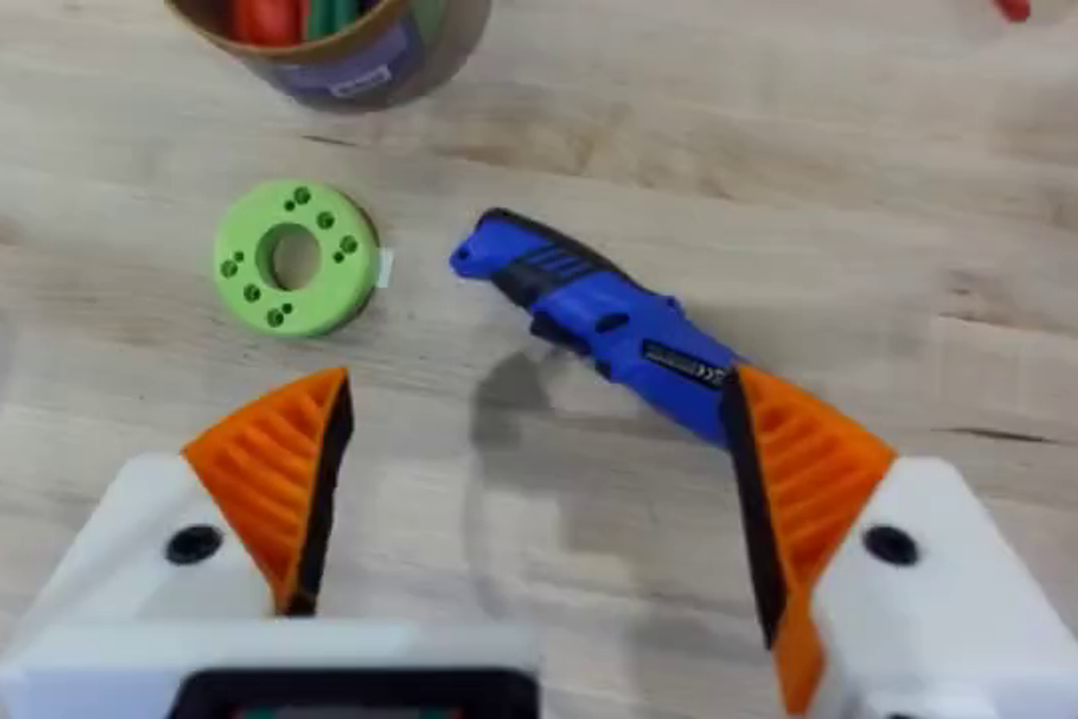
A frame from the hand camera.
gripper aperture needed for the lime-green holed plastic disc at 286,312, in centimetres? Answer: approximately 8.9 cm
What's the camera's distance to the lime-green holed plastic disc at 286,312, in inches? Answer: approximately 15.9 in
